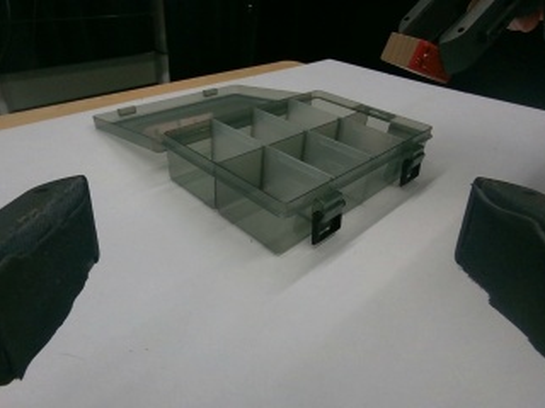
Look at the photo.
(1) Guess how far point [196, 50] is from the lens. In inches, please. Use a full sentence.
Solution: From the viewpoint of this photo, point [196, 50] is 56.5 in away.
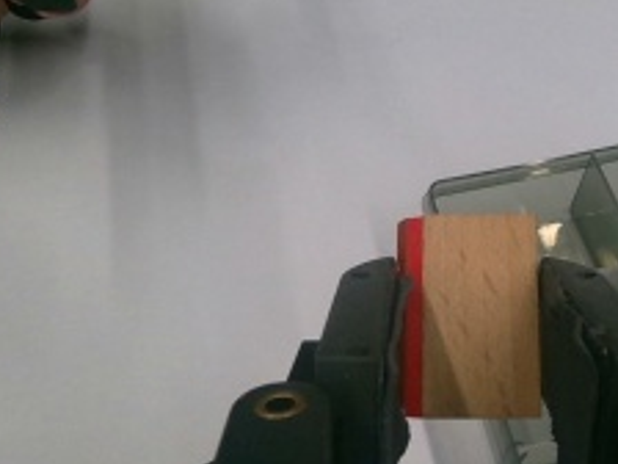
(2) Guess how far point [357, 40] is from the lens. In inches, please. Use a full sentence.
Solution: From the viewpoint of this photo, point [357, 40] is 12.5 in away.
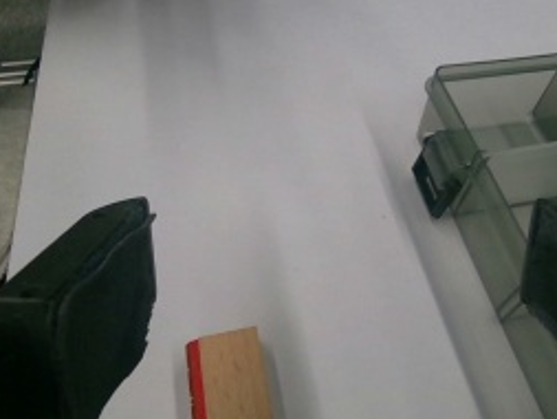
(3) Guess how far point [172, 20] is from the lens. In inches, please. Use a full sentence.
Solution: From the viewpoint of this photo, point [172, 20] is 11.1 in away.
